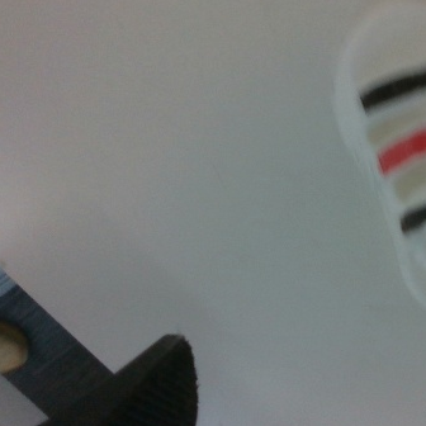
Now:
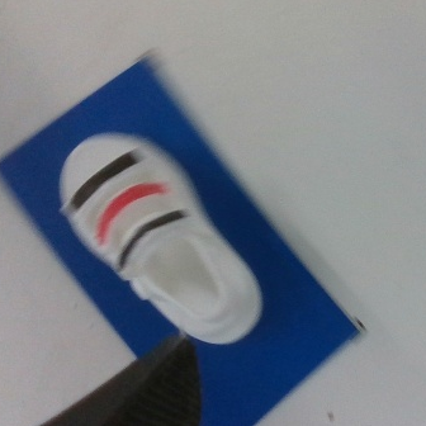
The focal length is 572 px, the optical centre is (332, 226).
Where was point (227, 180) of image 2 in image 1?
out of view
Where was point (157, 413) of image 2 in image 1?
on the gripper
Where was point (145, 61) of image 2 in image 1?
out of view
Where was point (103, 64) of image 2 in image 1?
out of view
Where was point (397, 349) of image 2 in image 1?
out of view
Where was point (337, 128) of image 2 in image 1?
out of view
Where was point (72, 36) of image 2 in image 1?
out of view
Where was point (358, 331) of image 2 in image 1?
out of view
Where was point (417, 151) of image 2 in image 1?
out of view
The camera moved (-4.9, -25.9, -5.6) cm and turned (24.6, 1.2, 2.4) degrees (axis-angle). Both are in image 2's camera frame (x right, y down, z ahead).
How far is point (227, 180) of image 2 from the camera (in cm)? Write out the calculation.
In image 1: out of view, so can't triangulate
Depth by eye: about 31.7 cm
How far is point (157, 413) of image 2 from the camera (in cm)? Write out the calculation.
In image 1: it moves with the camera, so can't triangulate
Depth by eye: about 9.7 cm
